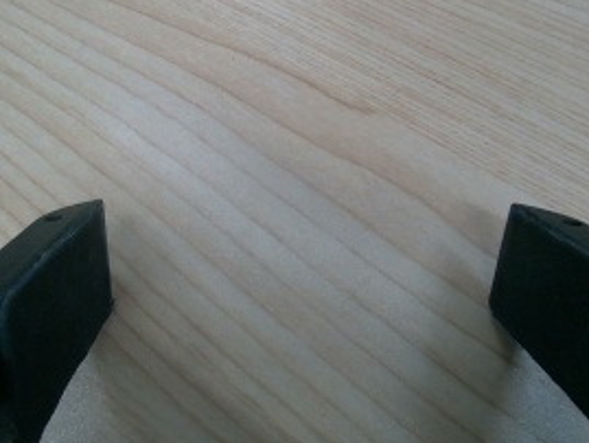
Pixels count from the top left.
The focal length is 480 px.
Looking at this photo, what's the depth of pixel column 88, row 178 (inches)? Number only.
4.4

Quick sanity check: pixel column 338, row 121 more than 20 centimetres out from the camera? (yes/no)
no

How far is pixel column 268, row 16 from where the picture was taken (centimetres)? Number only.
13.9

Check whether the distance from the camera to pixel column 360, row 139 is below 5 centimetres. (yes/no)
no

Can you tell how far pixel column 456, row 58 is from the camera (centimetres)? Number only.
13.6

